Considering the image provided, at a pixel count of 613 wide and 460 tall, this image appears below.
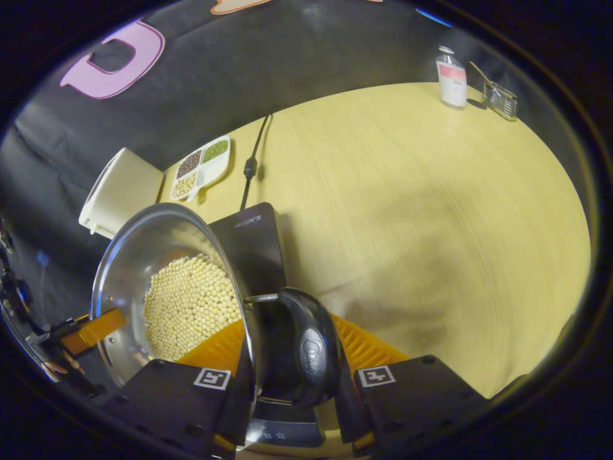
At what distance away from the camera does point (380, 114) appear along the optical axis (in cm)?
30.4

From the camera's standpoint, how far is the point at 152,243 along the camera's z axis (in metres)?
0.20

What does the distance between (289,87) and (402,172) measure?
0.32m

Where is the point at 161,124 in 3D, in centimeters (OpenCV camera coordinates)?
(-31.8, -27.7, 31.4)

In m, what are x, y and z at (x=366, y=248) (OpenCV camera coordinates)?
(0.065, 0.022, 0.214)

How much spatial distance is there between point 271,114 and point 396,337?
1.680ft

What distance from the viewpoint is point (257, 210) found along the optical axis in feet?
0.68

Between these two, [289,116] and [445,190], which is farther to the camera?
[289,116]

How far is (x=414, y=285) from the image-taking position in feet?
0.59

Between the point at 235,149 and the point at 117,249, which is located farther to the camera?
the point at 235,149

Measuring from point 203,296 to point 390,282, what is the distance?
0.656 feet

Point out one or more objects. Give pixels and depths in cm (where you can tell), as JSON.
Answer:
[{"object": "holder", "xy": [497, 101]}, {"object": "small bottle", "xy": [451, 76]}, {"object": "pot", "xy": [154, 245], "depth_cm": 20.0}, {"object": "cooktop", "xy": [257, 245], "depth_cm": 19.0}]

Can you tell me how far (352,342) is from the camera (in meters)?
0.10

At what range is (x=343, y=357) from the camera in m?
0.08

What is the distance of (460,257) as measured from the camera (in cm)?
17.4

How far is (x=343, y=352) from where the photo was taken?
87mm

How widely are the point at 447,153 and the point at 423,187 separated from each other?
0.311 ft

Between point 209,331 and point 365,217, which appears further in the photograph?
point 365,217
